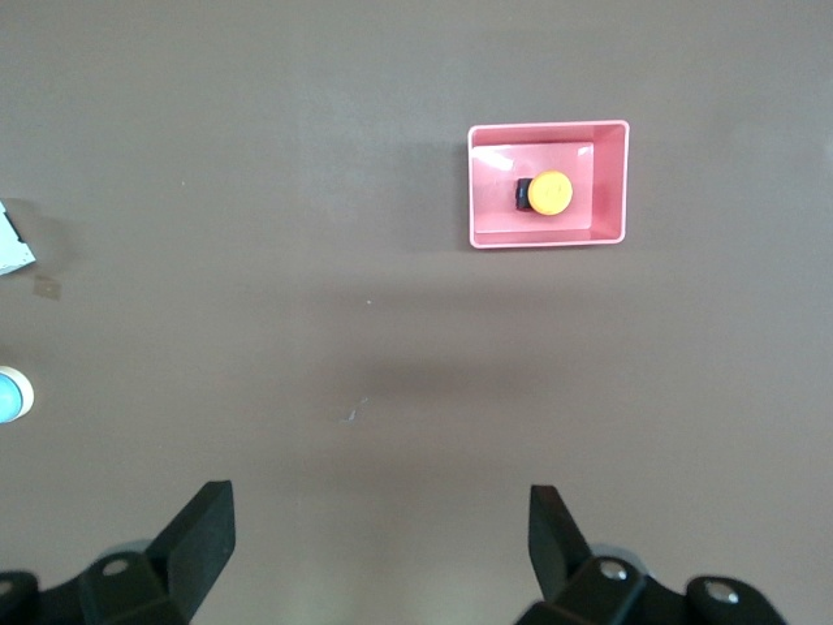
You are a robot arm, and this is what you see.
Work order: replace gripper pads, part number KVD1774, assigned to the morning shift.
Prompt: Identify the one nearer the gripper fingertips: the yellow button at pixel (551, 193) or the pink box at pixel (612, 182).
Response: yellow button

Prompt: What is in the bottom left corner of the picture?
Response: A black gripper finger

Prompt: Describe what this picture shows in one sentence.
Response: A view from above of a plain grayish surface with a pink tray holding a small yellow and black object, two partly visible items at the left edge, and black gripper fingers at the bottom.

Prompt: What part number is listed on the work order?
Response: KVD1774

